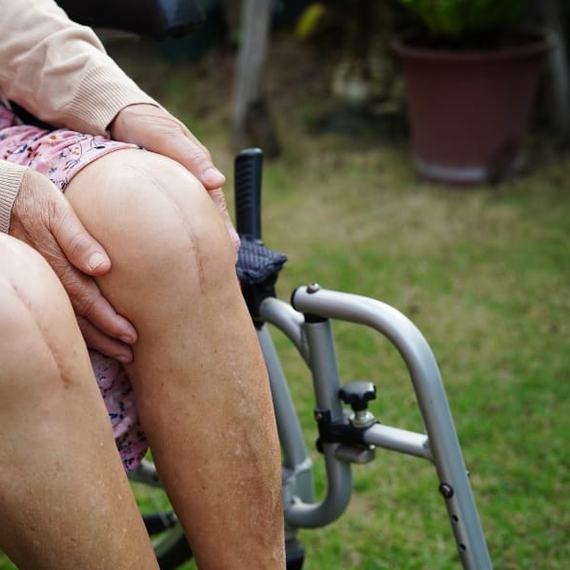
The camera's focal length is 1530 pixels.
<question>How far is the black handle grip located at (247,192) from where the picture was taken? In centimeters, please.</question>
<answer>It's 149.8 centimeters away.</answer>
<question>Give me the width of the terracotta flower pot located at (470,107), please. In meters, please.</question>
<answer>I'd put it at 0.321 meters.</answer>
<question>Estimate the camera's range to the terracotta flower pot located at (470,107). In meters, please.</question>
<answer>Depth: 2.926 meters.</answer>
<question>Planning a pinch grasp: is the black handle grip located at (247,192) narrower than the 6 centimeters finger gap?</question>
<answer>Yep.</answer>
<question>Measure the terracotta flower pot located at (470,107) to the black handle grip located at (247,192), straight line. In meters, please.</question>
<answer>About 1.544 meters.</answer>
